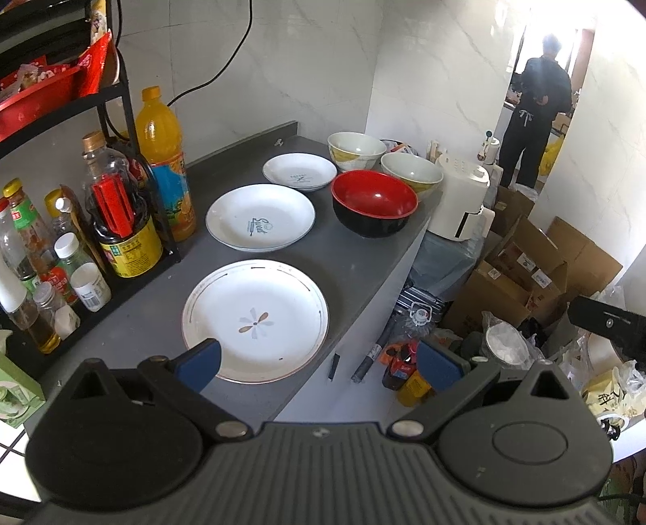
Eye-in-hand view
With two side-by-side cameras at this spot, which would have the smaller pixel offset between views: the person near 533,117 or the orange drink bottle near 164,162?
the person
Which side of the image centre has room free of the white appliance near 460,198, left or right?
left
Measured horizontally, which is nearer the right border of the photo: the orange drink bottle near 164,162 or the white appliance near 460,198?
the white appliance
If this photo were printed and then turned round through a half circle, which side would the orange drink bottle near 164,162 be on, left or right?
right
